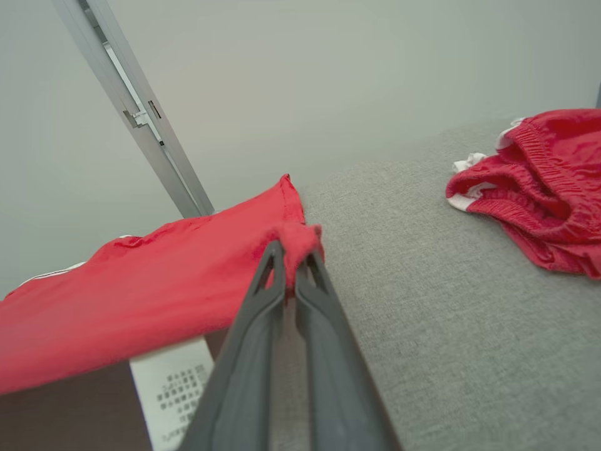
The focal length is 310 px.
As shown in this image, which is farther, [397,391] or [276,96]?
[276,96]

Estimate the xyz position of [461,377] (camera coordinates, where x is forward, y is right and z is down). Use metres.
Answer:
(0.160, 0.081, 0.076)

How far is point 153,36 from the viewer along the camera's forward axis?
52.4 centimetres

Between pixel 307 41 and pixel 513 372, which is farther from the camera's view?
pixel 307 41

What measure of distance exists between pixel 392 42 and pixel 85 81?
0.58 m

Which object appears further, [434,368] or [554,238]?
[554,238]

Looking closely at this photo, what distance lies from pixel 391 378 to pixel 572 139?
0.23 meters

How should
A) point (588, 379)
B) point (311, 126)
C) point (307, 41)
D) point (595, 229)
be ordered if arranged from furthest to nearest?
point (311, 126), point (307, 41), point (595, 229), point (588, 379)

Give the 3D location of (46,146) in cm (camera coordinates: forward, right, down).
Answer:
(57.7, -50.7, -15.9)

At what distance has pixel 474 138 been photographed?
375 mm

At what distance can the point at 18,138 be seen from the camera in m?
0.56

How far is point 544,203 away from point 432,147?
7.44 inches

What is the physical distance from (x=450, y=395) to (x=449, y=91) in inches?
26.02

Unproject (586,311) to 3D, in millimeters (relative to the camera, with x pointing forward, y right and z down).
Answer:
(170, 153, 46)

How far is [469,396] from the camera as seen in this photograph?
0.15 meters

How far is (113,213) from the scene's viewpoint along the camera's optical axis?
0.67 m

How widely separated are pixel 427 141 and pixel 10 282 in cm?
97.4

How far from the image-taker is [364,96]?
636 mm

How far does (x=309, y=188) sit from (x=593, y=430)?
0.31 m

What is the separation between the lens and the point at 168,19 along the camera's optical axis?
516 mm

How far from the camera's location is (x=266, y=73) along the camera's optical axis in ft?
1.92

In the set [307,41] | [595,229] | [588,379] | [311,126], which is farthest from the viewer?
[311,126]

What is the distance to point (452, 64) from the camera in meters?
0.63
